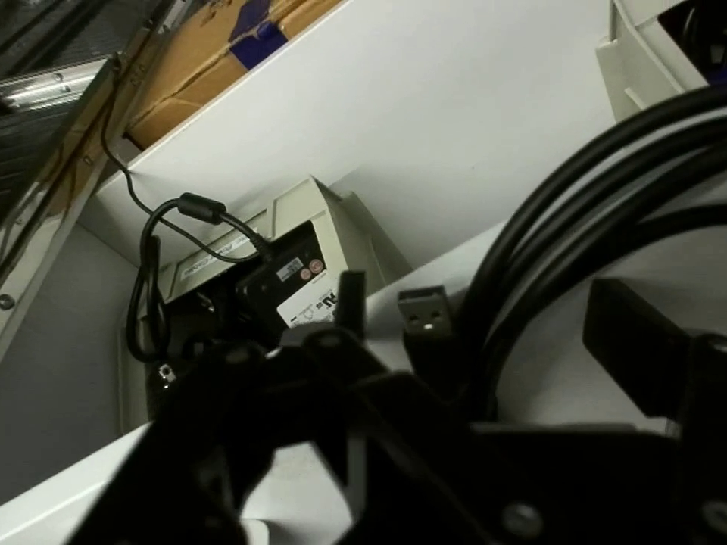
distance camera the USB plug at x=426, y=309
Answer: 6.0 in
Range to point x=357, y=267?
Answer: 17.1 in
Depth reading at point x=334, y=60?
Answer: 18.1 in
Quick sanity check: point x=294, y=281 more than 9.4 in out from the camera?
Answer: yes
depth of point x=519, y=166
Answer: 20.5 in
